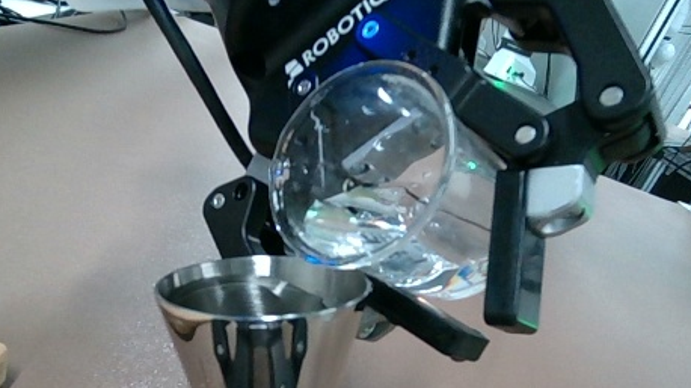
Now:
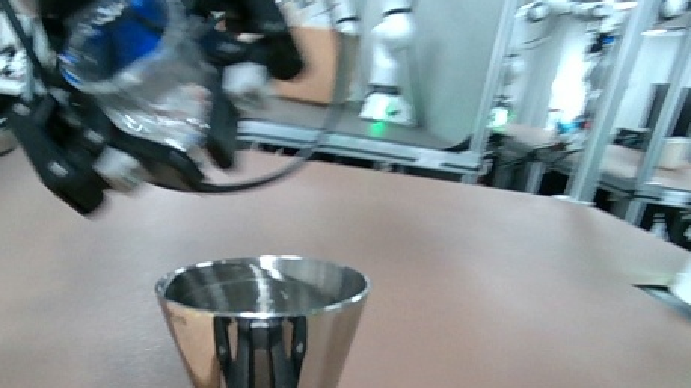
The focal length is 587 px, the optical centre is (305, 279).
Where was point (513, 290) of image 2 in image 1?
[615, 299]
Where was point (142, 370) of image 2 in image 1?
hidden
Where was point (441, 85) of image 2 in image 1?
hidden
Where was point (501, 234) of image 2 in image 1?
[612, 233]
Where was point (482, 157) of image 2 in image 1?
hidden
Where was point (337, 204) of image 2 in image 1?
hidden
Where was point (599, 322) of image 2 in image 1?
out of view
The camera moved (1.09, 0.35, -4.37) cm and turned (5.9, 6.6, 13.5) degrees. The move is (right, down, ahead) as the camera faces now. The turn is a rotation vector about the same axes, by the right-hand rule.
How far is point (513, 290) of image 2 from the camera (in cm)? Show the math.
Match in image 1: (615, 299)
Lens distortion: small
Without the rotation = (615, 299) rotated by (-5.9, -6.6, -13.5) degrees = (538, 295)
Disparity in x = 538 - 513 = 25 px
Pixels from centre = 538 - 305 = 233 px
Depth = (focal length · move right - pixels from centre · move ahead) / disparity = (587 · 1.09 - 233 · (-4.37)) / 25 = (639.83 - (-1018.21)) / 25 = 1658.04 / 25 = 66.3 cm
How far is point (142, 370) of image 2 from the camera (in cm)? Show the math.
Match in image 1: hidden, so can't triangulate
Estimated depth ≈ 38.4 cm
